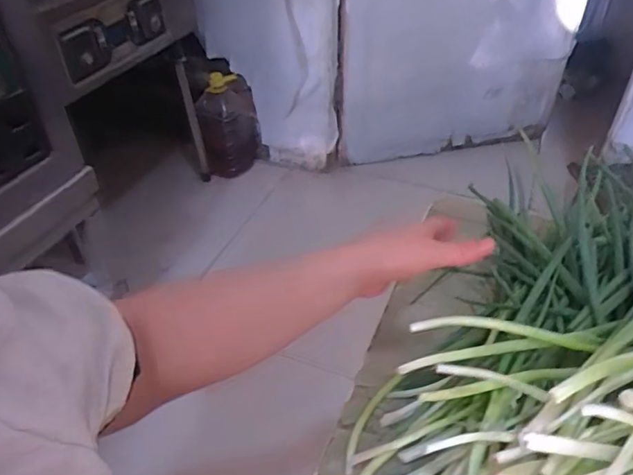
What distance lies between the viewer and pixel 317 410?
115.7cm

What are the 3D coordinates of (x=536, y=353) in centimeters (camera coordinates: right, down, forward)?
(19.8, 10.5, 46.1)

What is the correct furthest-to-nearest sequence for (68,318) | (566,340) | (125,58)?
(125,58) > (566,340) > (68,318)

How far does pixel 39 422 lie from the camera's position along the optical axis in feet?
0.861

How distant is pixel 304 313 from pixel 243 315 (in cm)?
5.4

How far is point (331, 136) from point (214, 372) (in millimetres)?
1428

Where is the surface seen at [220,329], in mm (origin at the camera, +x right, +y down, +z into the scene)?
(-76, 73, 410)

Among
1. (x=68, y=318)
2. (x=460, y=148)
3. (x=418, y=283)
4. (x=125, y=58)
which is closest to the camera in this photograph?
(x=68, y=318)

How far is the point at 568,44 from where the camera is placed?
1.777 m

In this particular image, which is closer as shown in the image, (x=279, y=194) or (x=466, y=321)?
(x=466, y=321)

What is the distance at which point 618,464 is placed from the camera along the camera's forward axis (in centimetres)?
33.7

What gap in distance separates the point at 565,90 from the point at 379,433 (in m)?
2.183

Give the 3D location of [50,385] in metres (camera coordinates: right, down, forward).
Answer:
(-0.142, 0.079, 0.277)

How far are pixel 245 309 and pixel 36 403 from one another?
0.176 meters

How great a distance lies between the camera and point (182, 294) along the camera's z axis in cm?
41.3

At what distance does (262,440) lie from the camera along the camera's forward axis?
1184 millimetres

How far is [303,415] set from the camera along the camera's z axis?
3.826 ft

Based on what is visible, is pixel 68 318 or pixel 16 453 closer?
pixel 16 453

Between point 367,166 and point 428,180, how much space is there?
239 millimetres

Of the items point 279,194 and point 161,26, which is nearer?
point 161,26

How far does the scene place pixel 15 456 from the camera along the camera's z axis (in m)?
0.253

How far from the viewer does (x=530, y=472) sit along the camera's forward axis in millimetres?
391

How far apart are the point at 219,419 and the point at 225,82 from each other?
1094 millimetres
